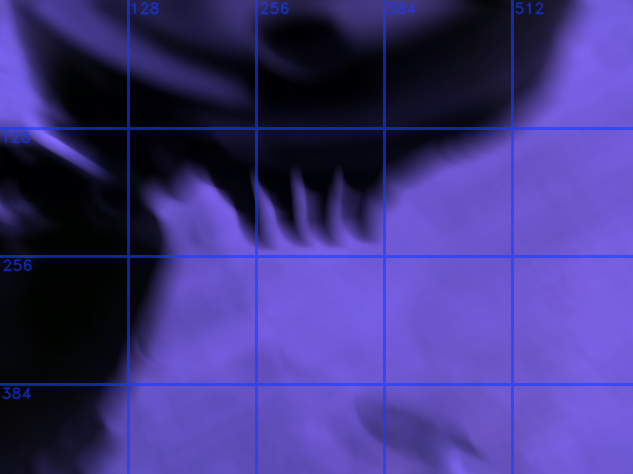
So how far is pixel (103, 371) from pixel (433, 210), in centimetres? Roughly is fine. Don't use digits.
sixty-five centimetres

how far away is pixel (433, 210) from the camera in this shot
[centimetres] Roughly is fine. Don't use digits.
sixty-three centimetres

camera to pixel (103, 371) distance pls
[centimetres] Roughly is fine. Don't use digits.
seven centimetres

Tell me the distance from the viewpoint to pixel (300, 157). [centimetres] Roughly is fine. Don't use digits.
six centimetres

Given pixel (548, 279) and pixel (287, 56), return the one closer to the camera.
pixel (287, 56)

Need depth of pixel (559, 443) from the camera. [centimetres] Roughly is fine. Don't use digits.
fifty centimetres

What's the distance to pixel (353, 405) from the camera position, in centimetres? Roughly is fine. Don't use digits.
sixty centimetres

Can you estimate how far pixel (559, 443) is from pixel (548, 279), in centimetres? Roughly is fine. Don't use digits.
twenty-eight centimetres

